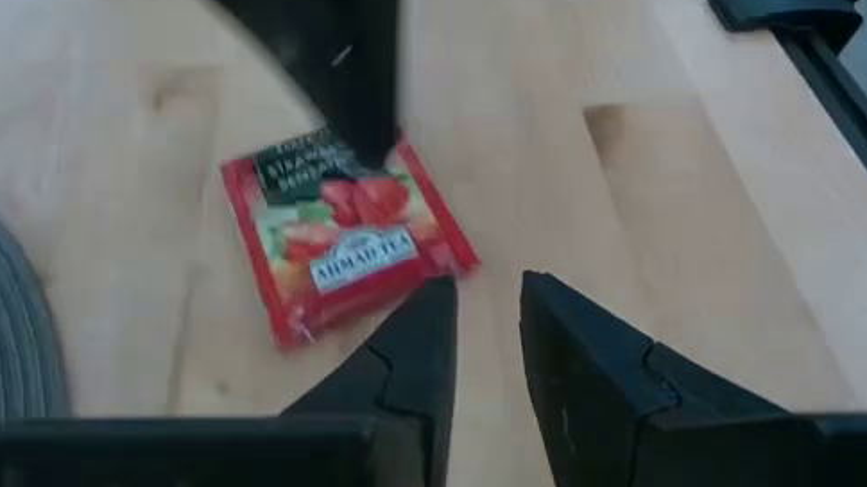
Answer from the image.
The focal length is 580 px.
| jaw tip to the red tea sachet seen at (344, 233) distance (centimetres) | 9 |
